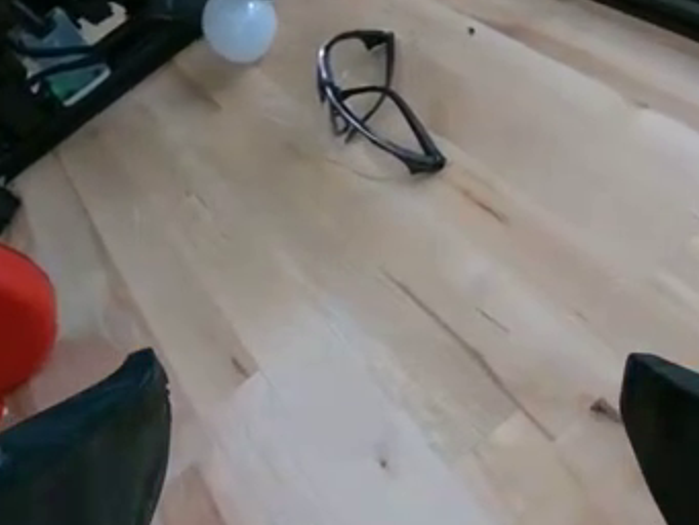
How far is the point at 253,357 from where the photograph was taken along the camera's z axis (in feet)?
1.219

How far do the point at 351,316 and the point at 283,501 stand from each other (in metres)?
0.103

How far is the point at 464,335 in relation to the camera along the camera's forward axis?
0.334 meters

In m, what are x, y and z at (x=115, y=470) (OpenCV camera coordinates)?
(-0.030, 0.026, 0.083)

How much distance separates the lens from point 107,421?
3.19 inches

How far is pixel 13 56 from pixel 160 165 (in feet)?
0.556

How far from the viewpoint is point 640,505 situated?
0.265m

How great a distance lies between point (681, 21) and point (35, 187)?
49.0 cm

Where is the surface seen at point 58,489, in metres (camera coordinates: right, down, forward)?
(-0.031, 0.024, 0.070)

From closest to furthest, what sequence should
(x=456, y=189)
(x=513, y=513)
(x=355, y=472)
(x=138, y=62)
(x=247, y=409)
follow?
(x=513, y=513)
(x=355, y=472)
(x=247, y=409)
(x=456, y=189)
(x=138, y=62)

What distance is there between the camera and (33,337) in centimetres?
39.1

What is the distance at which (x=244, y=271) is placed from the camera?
1.349 feet

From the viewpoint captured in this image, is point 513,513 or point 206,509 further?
point 206,509

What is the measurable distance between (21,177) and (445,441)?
44.7cm

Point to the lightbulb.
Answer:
(240, 25)

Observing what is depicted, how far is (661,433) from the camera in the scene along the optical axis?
0.095m

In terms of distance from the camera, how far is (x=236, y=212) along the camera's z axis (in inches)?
17.47

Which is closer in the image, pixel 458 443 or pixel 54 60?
pixel 458 443
